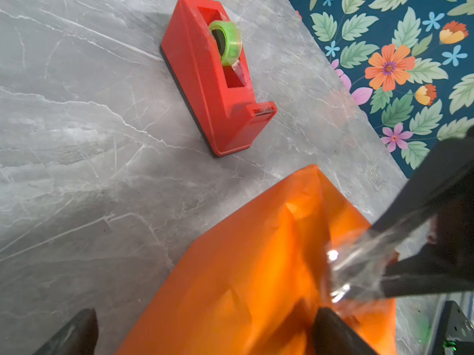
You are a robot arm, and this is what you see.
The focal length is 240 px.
> If we only count the gripper's forward direction, how far is the red tape dispenser located at (203,51) from the fingertips (cm)? Leave out the unit.
21.2
> Alignment to the red tape dispenser located at (203,51), two components please: lateral and vertical. (in cm) Leave out the unit. Positive means left and down.
+0.7, -8.8
